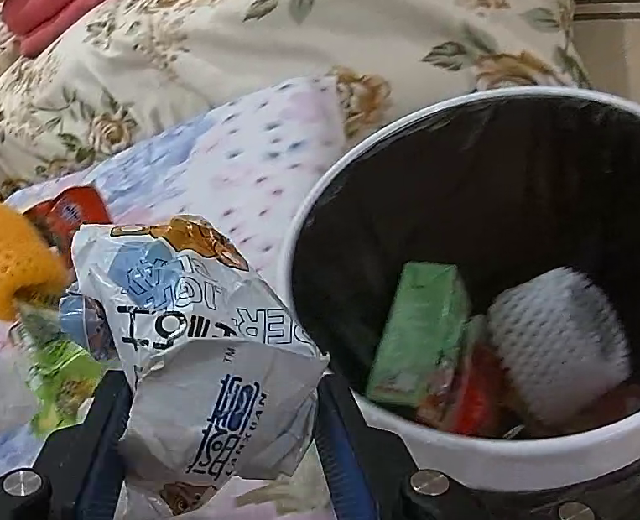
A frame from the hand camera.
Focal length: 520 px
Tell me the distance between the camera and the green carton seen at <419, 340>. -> About 280 mm.
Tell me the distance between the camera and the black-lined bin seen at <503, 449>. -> About 132 mm.
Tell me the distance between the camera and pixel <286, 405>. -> About 104 mm.
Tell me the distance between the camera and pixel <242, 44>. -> About 763 mm.
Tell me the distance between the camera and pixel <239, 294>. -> About 115 mm.
